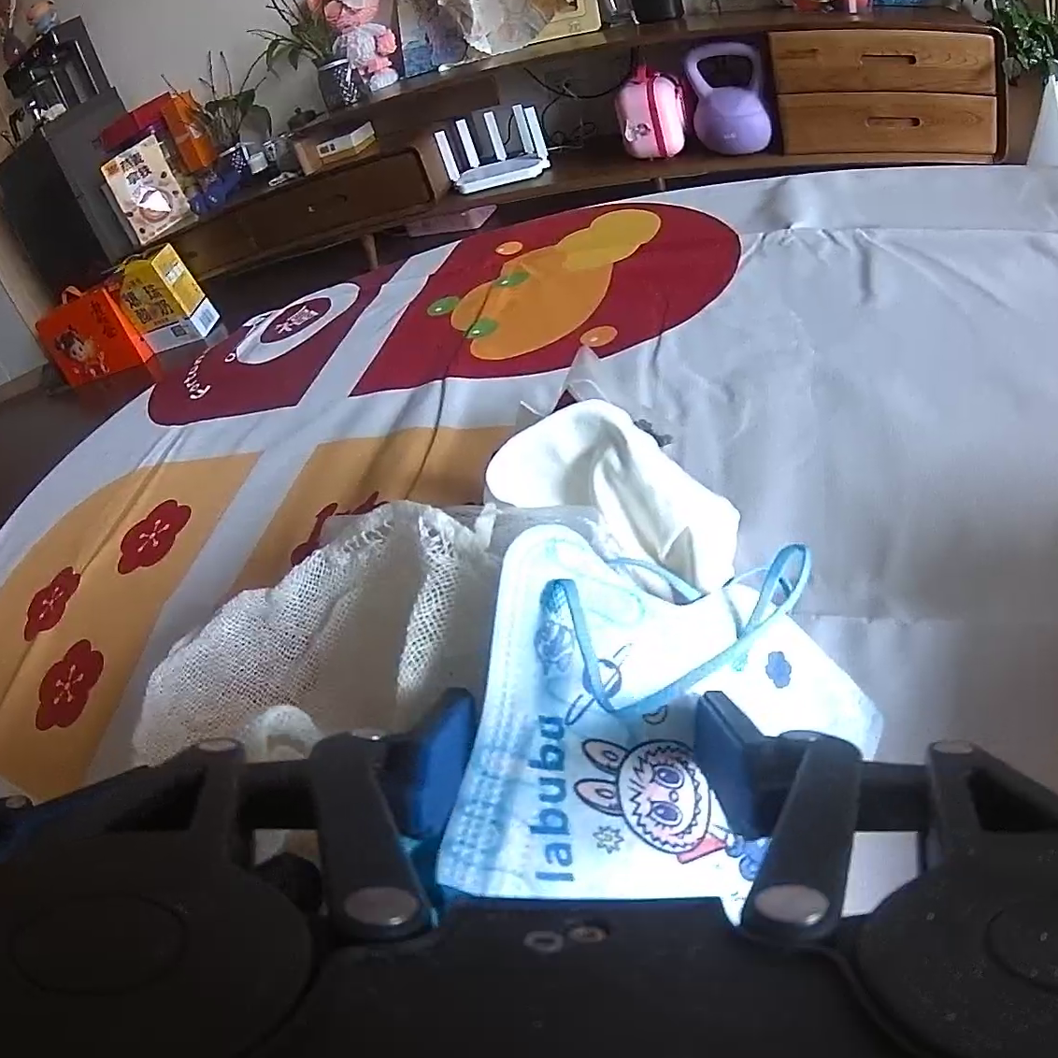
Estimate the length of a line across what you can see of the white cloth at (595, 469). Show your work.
Physical size ≈ 6.9 cm
Edge pixels: (515, 435), (738, 532)
Size in the image = √((738 − 515)² + (532 − 435)²) = 243 px
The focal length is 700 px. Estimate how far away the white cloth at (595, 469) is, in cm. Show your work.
Distance = focal length × physical size ÷ size in the image = 700 × 6.9 ÷ 243 = 19.9 cm
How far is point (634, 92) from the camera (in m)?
1.24
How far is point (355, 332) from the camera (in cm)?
40.8
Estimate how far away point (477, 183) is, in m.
1.49
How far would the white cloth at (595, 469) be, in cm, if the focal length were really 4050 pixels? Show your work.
Distance = focal length × physical size ÷ size in the image = 4050 × 6.9 ÷ 243 = 115.0 cm
